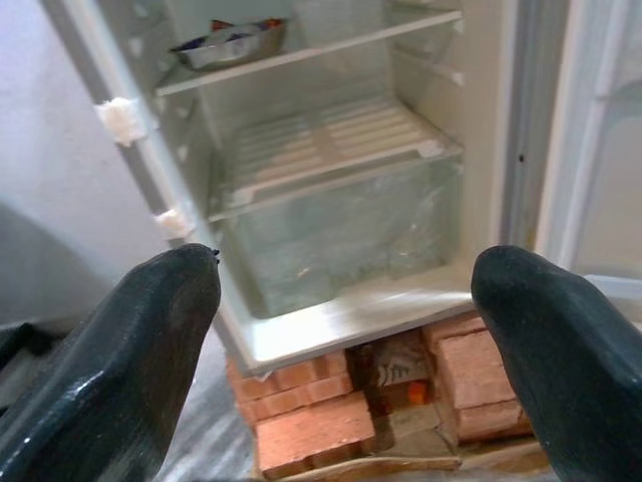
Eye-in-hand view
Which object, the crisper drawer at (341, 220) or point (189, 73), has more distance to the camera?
Looks like the crisper drawer at (341, 220).
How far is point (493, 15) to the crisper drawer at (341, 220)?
~32.6 cm
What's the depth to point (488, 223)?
It's roughly 59.4 cm from the lens.
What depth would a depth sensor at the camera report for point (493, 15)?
Estimated at 44.9 cm.
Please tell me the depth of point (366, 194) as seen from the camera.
I'd estimate 61.1 cm.
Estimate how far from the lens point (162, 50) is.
Around 55.1 cm.
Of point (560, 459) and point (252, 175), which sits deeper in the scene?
Point (252, 175) is the farther one.
